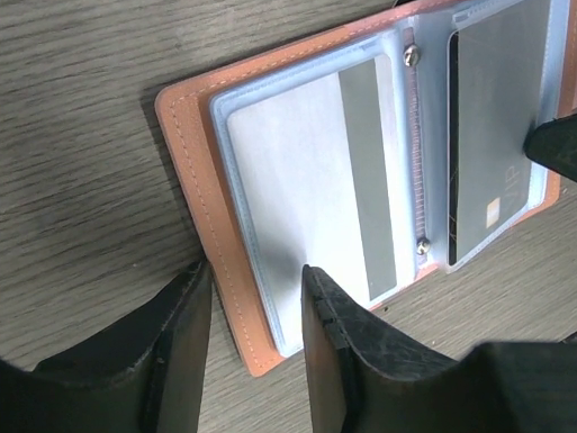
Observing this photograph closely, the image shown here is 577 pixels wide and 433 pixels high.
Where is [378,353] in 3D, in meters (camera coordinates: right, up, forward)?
(0.014, -0.022, 0.079)

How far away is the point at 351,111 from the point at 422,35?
34mm

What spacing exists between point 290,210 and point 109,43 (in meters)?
0.068

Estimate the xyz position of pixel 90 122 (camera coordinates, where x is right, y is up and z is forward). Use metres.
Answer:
(-0.049, 0.023, 0.117)

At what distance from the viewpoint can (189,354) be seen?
101 millimetres

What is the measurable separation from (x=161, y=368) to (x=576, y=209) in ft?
0.768

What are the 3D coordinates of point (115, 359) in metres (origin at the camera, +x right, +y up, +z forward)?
(-0.027, -0.022, 0.074)

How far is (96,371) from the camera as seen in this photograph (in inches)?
2.63

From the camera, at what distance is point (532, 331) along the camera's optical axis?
0.270 metres

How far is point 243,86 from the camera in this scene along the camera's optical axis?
5.05 inches

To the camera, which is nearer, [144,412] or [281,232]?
[144,412]

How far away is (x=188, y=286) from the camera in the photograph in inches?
4.63

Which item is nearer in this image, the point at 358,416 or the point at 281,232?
the point at 358,416

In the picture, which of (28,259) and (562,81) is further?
(562,81)

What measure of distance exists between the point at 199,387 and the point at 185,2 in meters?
0.095

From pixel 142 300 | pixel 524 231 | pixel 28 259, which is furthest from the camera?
pixel 524 231

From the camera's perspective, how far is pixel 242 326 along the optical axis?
160 mm

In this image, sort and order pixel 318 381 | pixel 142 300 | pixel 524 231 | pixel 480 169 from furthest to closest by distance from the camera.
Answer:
1. pixel 524 231
2. pixel 480 169
3. pixel 142 300
4. pixel 318 381

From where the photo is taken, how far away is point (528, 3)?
16.3 cm

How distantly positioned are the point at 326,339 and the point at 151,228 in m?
0.069

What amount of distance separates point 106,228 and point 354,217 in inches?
3.07

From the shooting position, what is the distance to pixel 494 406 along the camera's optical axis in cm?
3.4

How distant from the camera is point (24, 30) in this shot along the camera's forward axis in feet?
0.338
